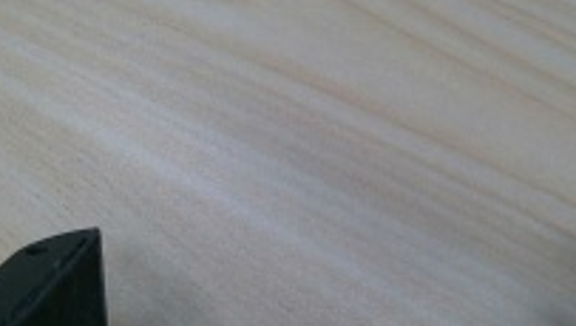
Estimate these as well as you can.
[request] From the camera, how far is the surface at (282, 174)? Roughly is fine.
[reply] 12 cm
[request] From the camera, how far is the surface at (265, 18)? Roughly is fine.
[reply] 14 cm
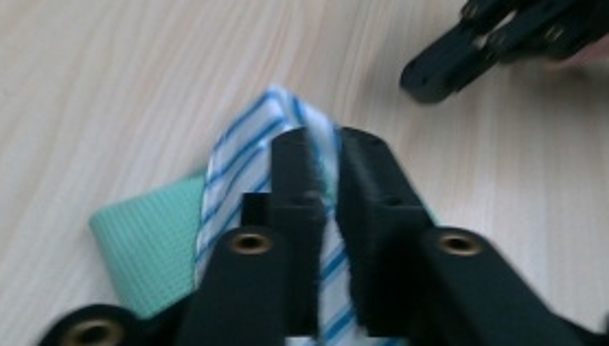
[request] From the camera, how far is the surface at (401, 198)? Roughly is fine.
[reply] 8 cm
[request] From the camera, how far is the surface at (452, 90)? Roughly is fine.
[reply] 23 cm
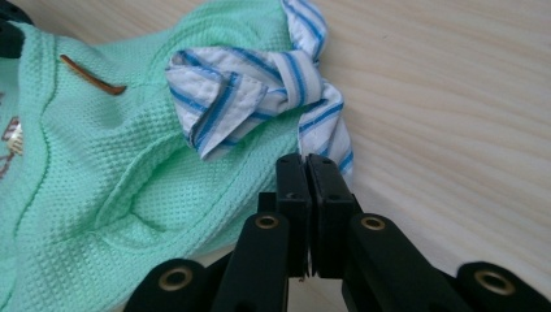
[request] From the camera, how far is the surface at (33, 100)? Roughly is fine.
[reply] 13 cm
[request] From the camera, how far is the surface at (329, 95)? Roughly is fine.
[reply] 12 cm
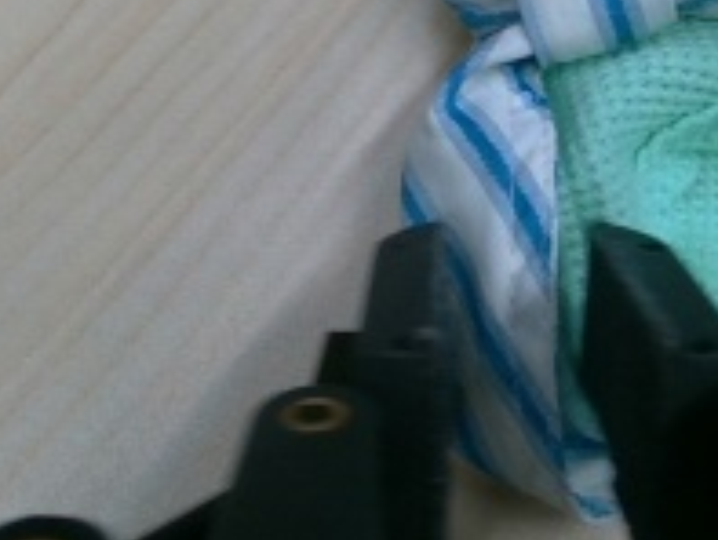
[request] From the camera, how far is the surface at (165, 12)? Roughly is fine.
[reply] 14 cm
[request] From the camera, how far is the surface at (639, 78)? Roughly is fine.
[reply] 11 cm
